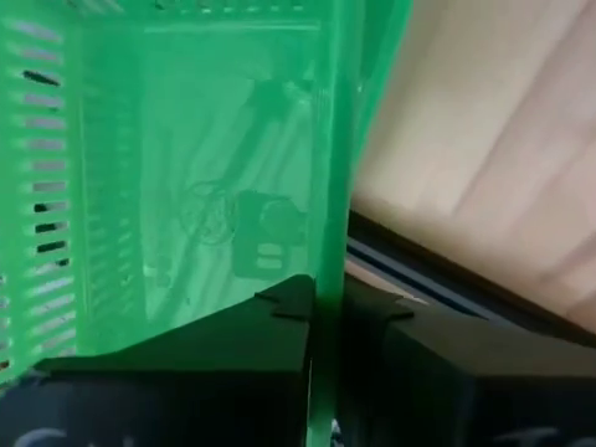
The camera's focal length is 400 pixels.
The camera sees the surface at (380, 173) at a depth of 8.7 in.
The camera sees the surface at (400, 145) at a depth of 8.1 in.
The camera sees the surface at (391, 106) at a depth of 7.7 in.
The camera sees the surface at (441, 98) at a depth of 7.2 in.
